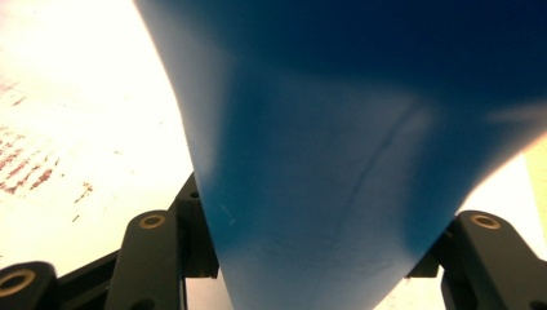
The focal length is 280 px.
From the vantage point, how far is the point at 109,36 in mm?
301

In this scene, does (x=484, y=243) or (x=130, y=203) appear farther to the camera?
(x=130, y=203)

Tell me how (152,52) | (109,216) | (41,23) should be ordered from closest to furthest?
(109,216), (152,52), (41,23)

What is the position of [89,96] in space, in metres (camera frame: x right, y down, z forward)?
(-0.157, -0.050, 0.239)

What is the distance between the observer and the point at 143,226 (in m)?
0.070

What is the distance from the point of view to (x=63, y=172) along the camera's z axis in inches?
7.45

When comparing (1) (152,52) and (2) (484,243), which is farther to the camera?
(1) (152,52)

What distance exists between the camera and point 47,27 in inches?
12.22

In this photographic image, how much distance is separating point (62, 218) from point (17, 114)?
0.389 feet

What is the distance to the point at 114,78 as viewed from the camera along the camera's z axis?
0.256 metres

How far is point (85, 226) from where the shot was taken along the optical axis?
166 millimetres

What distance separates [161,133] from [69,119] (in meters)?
0.078

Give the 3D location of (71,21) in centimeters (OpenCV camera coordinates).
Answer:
(-23.2, -15.3, 32.0)

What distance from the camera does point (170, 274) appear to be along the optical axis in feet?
0.178

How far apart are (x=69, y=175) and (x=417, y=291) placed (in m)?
0.227

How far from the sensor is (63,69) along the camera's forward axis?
10.33 inches

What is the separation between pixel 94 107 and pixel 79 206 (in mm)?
94
